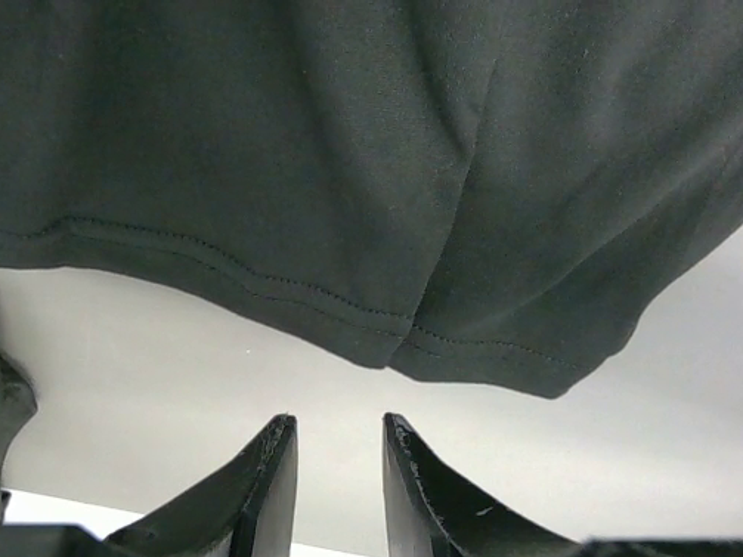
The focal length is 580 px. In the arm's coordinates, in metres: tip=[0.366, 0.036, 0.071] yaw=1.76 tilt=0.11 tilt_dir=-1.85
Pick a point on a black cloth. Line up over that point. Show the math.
Black cloth: pixel (460, 191)
Going straight down, the gripper lands at: (347, 350)
Error right in the image ≈ 0.027 m
Error up in the image ≈ 0.045 m
Image right, in the arm's axes = (cos(yaw), sin(yaw)) = (cos(1.76), sin(1.76)) = (-0.188, 0.982)
Image up, in the arm's axes = (-sin(yaw), cos(yaw)) = (-0.982, -0.188)
Move = error right · image right + error up · image up = 0.027 · (-0.188, 0.982) + 0.045 · (-0.982, -0.188) = (-0.049, 0.018) m
Target = tip + move = (0.366, 0.036) + (-0.049, 0.018) = (0.317, 0.054) m
Distance to move = √((-0.049)² + 0.018²) = 0.052 m
Lined up to begin with (within 0.02 m)? 0.052 ≥ 0.02, so no
